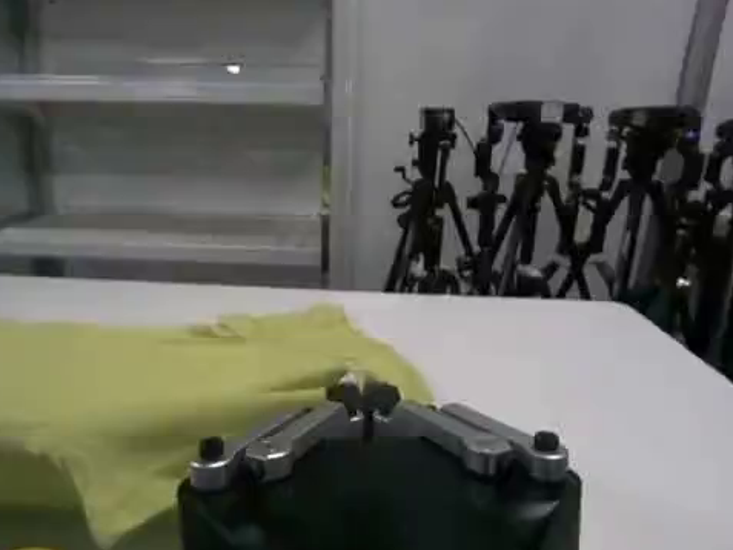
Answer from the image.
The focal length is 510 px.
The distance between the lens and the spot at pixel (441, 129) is 114 centimetres.
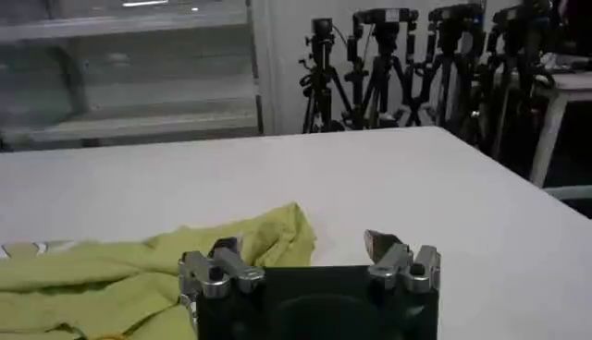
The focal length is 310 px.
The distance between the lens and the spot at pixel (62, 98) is 138 centimetres.
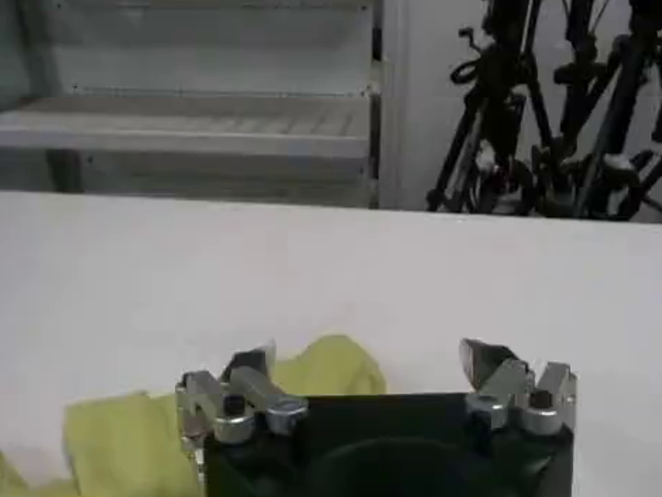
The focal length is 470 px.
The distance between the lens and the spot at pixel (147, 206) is 47 centimetres.
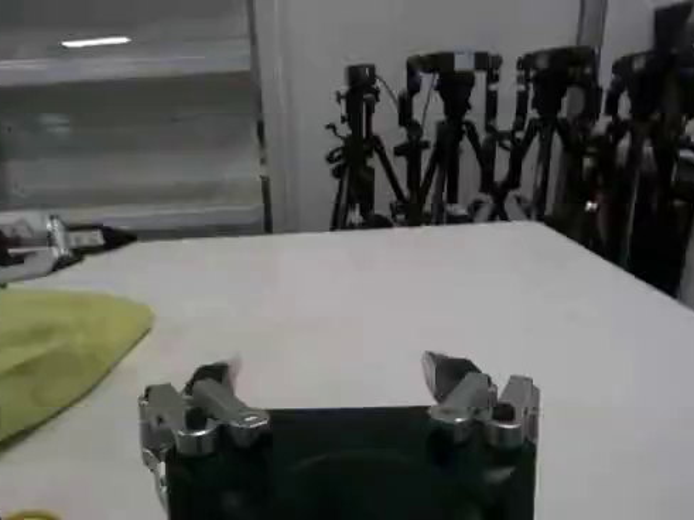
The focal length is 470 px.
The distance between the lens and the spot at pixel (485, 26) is 162 centimetres.
